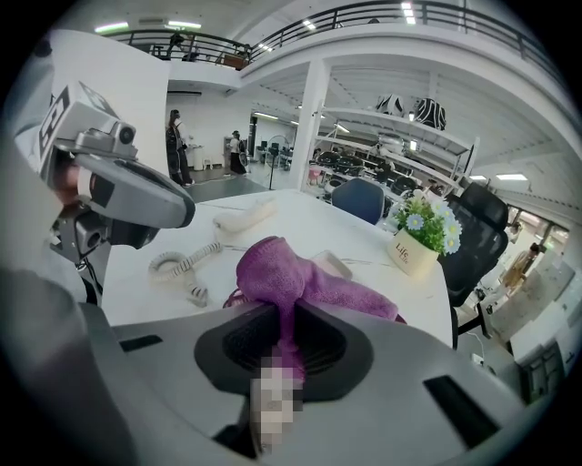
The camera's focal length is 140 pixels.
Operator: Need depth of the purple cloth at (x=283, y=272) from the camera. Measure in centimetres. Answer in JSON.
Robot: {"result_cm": 10.7}
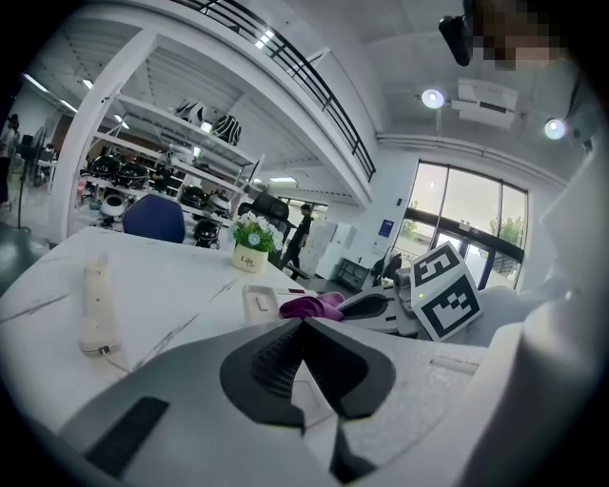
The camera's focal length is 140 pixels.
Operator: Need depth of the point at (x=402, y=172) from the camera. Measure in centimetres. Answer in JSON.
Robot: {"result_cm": 334.5}
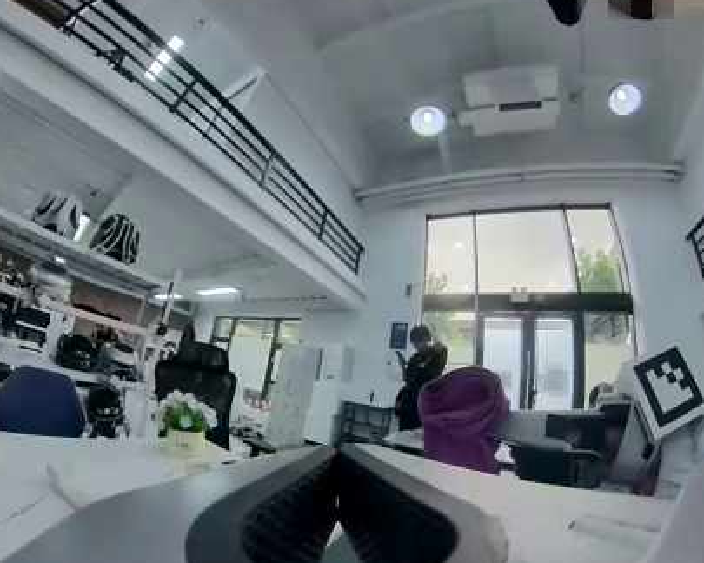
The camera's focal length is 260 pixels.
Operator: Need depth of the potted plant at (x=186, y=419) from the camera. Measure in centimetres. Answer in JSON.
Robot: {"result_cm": 60.9}
